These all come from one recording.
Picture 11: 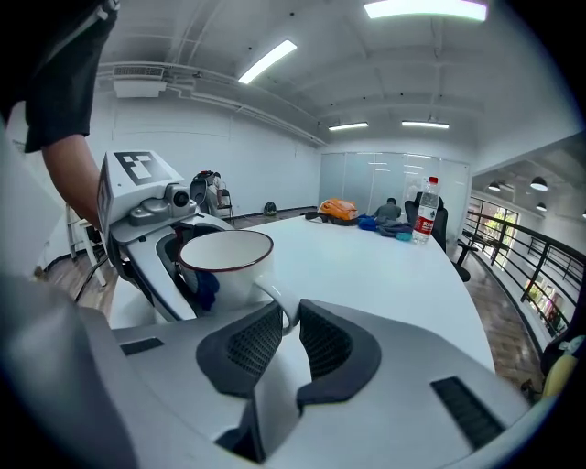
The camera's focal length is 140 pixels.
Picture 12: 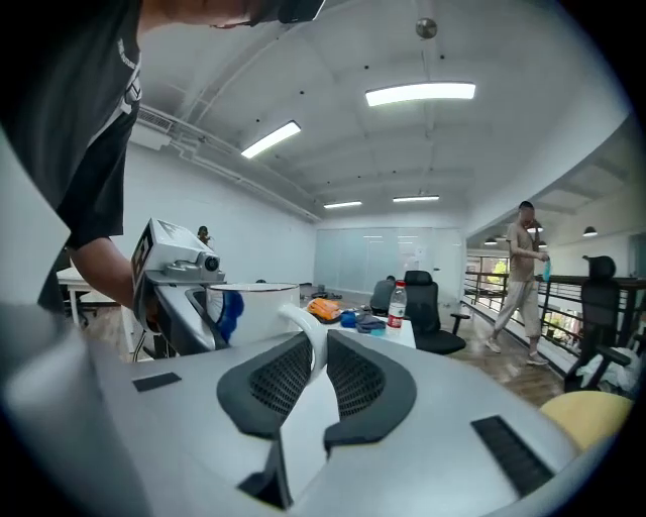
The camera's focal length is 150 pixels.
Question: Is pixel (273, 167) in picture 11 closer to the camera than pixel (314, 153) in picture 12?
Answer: no

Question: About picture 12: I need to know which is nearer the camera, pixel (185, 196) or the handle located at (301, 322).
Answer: handle located at (301, 322)

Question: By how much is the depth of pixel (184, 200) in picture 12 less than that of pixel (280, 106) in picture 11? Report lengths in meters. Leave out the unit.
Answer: 0.73

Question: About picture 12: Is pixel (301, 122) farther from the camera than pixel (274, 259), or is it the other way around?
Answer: pixel (274, 259)

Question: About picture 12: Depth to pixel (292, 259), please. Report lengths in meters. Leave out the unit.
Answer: 5.55

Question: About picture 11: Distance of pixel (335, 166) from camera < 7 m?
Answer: yes

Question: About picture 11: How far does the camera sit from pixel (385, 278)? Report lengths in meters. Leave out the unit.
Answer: 0.23

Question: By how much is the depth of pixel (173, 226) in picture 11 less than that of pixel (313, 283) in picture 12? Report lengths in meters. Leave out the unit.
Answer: 6.26

